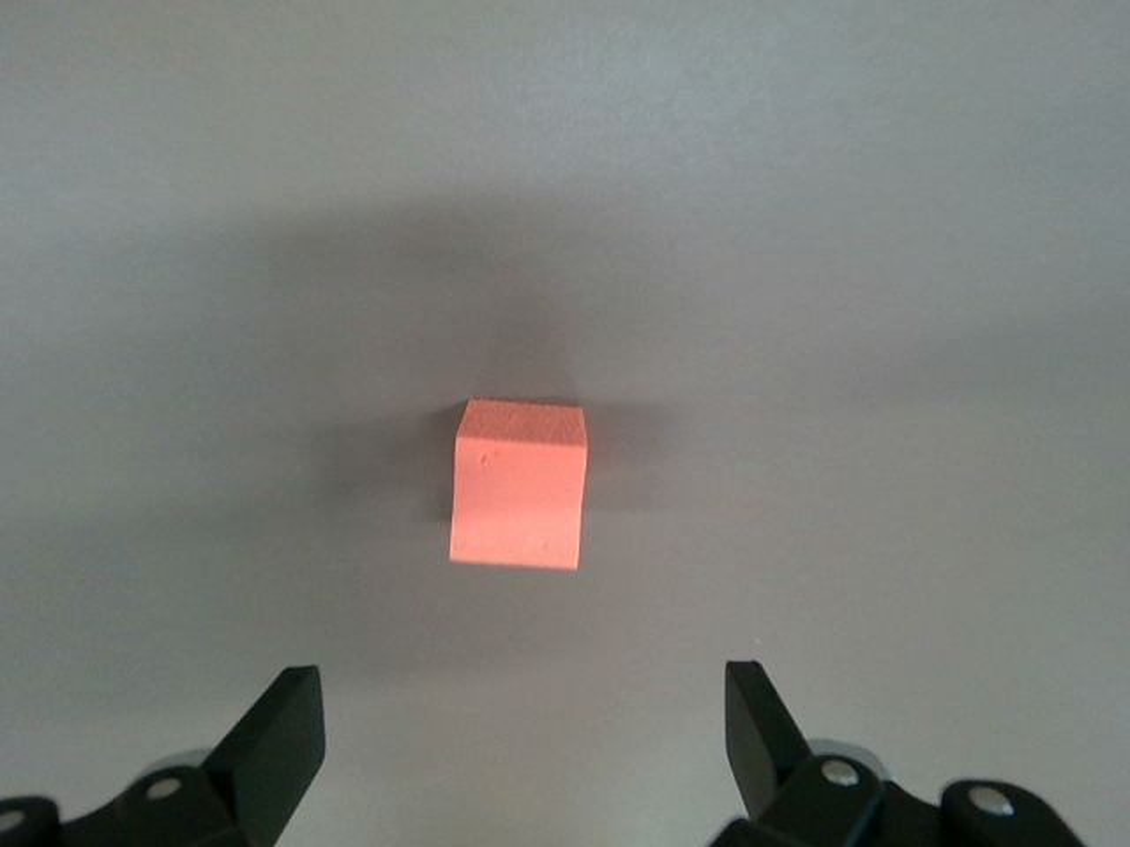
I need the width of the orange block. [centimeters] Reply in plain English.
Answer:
Just about 5.9 centimetres.
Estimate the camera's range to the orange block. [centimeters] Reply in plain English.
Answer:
I'd estimate 31.6 centimetres.
